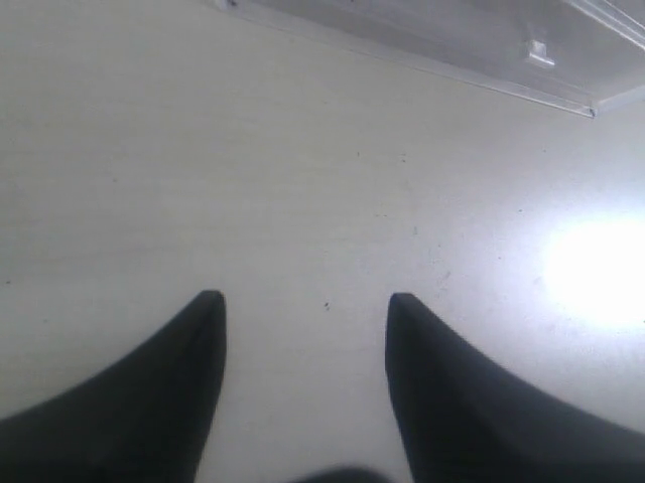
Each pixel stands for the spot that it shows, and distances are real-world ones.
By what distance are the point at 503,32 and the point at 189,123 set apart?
175 millimetres

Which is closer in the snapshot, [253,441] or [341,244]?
[253,441]

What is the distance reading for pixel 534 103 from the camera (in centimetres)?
35.1

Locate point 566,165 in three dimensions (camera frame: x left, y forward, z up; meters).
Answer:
(-0.175, 0.355, 0.038)

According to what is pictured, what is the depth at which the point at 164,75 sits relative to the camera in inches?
7.07

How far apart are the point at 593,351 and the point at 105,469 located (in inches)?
12.89

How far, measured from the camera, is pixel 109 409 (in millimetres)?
66

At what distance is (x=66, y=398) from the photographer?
0.227 ft

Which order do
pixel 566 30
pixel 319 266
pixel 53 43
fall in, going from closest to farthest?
pixel 53 43, pixel 319 266, pixel 566 30

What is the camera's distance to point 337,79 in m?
0.235

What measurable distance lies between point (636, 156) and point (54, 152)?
1.511 ft

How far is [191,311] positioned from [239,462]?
0.083 m

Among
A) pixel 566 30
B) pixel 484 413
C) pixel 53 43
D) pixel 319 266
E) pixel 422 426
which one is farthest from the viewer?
pixel 566 30

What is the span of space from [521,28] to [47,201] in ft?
0.770

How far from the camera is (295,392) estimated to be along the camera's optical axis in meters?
0.179

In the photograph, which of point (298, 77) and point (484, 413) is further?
point (298, 77)

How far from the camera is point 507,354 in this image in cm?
26.0

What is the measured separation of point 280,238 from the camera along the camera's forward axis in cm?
19.2

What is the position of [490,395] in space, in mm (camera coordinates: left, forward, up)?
(-25, 74, -26)

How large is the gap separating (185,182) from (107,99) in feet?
0.120

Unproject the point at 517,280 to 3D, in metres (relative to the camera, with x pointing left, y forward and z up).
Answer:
(-0.112, 0.283, -0.035)

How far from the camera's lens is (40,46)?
0.511 feet

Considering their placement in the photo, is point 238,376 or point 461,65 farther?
point 461,65
